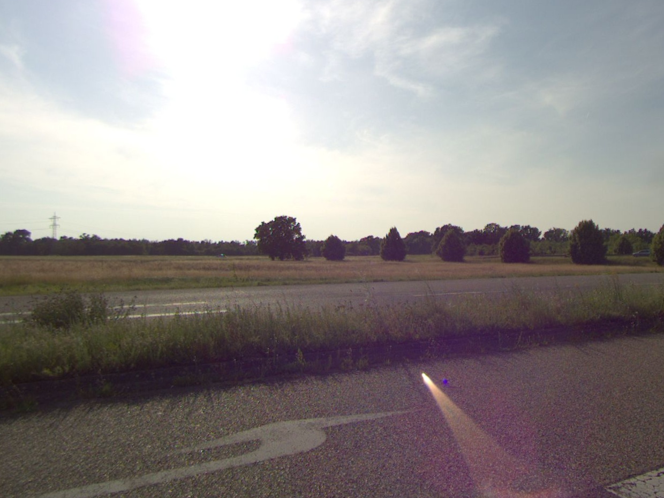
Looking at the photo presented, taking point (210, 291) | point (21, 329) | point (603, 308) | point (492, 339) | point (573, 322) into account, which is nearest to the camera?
point (21, 329)

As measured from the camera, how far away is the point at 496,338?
24.1 feet

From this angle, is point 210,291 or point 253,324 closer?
point 253,324

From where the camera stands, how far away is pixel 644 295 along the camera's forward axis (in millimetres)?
9847

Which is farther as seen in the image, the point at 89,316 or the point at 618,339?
the point at 618,339

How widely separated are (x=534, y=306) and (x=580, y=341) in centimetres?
111

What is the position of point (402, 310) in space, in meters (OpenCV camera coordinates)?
(1.06, 0.88, 7.80)

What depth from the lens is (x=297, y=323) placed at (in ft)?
22.0

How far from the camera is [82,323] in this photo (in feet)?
21.5

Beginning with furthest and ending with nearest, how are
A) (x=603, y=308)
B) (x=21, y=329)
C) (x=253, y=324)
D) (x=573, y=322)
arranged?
(x=603, y=308)
(x=573, y=322)
(x=253, y=324)
(x=21, y=329)

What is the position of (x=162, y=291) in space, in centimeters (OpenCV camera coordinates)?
(-421, 101, 1342)

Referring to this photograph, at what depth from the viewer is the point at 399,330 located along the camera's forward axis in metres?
6.97

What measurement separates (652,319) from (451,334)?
4424 mm

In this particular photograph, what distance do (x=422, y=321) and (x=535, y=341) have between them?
1.65 meters

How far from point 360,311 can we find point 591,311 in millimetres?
4068

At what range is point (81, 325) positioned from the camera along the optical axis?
6.41 meters

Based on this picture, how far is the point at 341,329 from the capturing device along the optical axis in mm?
6910

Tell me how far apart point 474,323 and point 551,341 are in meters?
1.19

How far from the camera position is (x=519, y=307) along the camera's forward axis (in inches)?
337

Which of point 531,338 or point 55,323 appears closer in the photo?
point 55,323

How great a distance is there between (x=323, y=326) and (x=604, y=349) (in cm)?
385

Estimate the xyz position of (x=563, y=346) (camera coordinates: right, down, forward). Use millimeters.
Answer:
(3218, 1303, 7197)

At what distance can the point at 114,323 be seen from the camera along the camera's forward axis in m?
6.37
